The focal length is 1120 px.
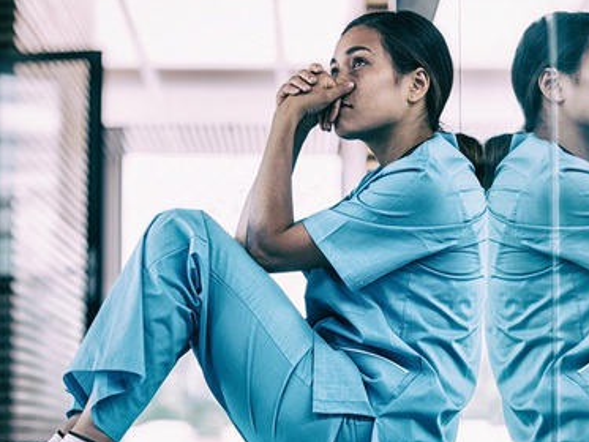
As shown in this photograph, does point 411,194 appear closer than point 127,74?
Yes

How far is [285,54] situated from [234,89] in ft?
2.71

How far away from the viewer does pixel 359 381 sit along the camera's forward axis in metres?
2.07

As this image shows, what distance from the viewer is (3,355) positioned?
7599 mm

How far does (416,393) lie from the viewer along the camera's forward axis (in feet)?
6.81

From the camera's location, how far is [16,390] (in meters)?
7.65

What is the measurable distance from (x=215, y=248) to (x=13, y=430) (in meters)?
5.65

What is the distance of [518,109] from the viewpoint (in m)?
2.29

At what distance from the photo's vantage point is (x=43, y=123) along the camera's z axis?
28.5 feet

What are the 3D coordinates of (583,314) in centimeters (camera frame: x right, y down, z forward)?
(50, 16, 193)

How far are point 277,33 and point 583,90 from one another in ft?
23.6

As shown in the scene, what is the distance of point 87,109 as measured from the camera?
22.3ft

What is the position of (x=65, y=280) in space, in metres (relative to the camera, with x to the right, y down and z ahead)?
(-1.72, 0.45, 8.53)

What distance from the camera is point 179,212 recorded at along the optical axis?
84.6 inches

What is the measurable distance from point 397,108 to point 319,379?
2.00 feet

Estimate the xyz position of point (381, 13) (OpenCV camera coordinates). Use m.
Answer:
(0.18, -0.44, 2.40)

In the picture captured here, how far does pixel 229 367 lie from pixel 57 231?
702 cm

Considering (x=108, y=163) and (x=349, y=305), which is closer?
(x=349, y=305)

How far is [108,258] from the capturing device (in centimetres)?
1106

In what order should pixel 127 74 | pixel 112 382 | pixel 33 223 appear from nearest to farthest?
1. pixel 112 382
2. pixel 33 223
3. pixel 127 74

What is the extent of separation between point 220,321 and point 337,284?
237mm

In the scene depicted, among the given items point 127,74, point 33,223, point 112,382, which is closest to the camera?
point 112,382

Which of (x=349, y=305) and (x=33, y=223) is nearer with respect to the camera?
(x=349, y=305)
